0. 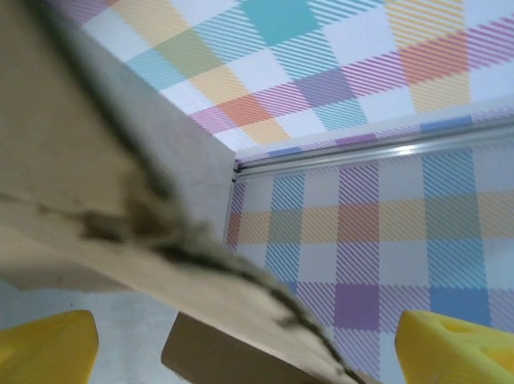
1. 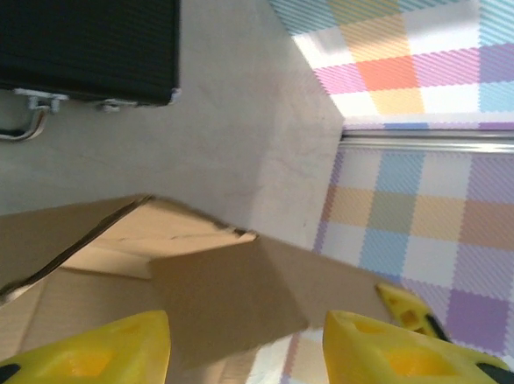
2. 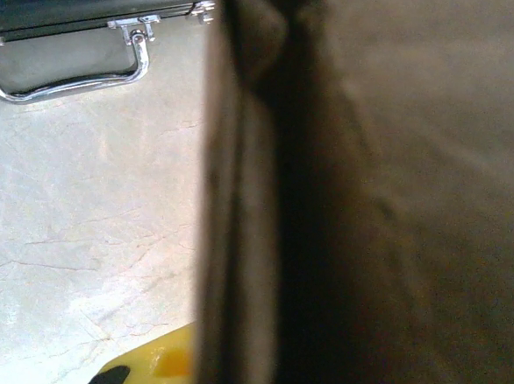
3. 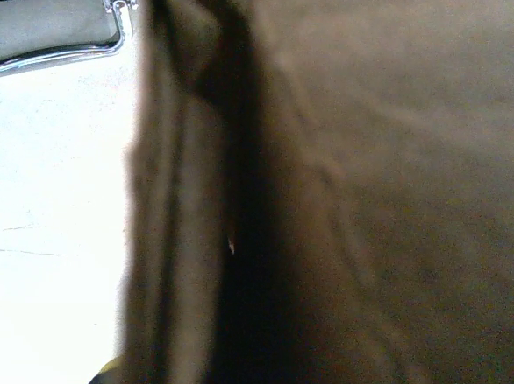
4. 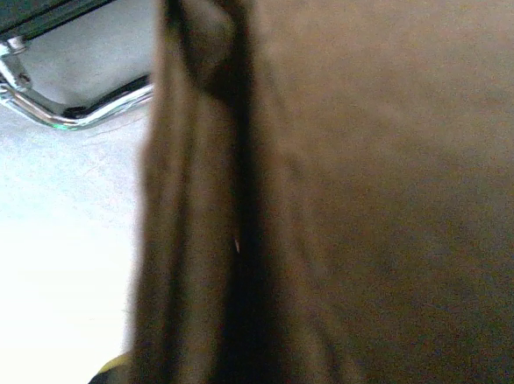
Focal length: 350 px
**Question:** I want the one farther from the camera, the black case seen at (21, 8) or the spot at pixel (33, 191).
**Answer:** The spot at pixel (33, 191).

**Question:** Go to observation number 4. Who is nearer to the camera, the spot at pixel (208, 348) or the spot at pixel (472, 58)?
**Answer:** The spot at pixel (208, 348).

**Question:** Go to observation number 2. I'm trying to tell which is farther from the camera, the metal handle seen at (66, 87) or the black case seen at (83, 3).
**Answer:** The metal handle.

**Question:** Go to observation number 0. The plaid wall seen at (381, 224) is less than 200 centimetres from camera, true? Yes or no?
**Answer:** Yes.

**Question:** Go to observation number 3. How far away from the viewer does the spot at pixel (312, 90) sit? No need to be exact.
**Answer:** 23 centimetres.

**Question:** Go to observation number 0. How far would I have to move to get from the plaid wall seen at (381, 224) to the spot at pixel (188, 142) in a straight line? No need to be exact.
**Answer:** 44 centimetres.

